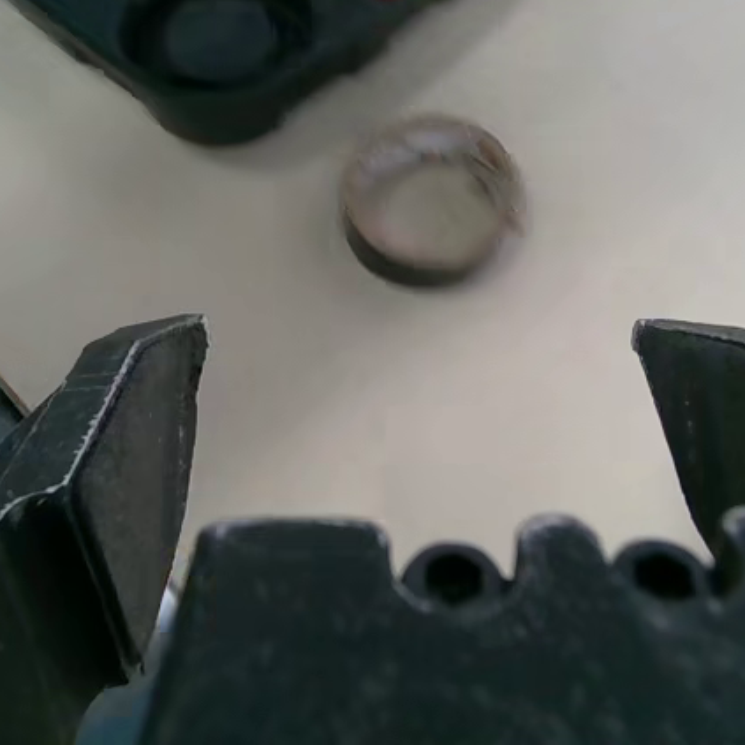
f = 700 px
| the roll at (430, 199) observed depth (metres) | 0.214 |
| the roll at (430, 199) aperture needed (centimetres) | 5.8 |
